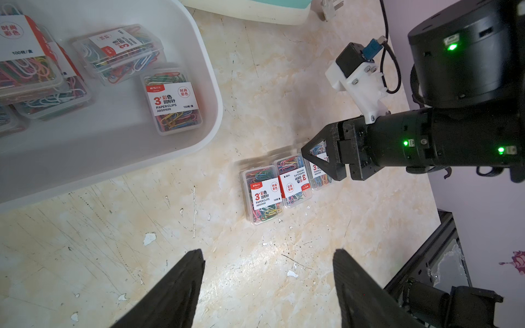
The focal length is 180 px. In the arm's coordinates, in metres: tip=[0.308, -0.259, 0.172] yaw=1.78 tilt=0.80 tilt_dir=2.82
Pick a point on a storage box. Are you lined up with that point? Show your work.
Storage box: pixel (217, 108)
Going straight down, the gripper lands at: (206, 223)
Gap right in the image: about -0.008 m, after correcting for the viewing angle (in raw pixels, the point is right of the landing spot)
Gap up in the image: about 0.116 m
Image right, in the arm's axes = (cos(yaw), sin(yaw)) = (cos(1.78), sin(1.78)) = (-0.208, 0.978)
Image up, in the arm's axes = (-sin(yaw), cos(yaw)) = (-0.978, -0.208)
Move = gap right * image right + gap up * image up = -0.008 * (-0.208, 0.978) + 0.116 * (-0.978, -0.208) = (-0.112, -0.032) m
Goal = tip + move = (0.308, -0.259) + (-0.112, -0.032) = (0.196, -0.291) m
Distance to move = sqrt((-0.112)^2 + (-0.032)^2) = 0.116 m
Lined up (within 0.02 m)? 0.116 >= 0.02, so no
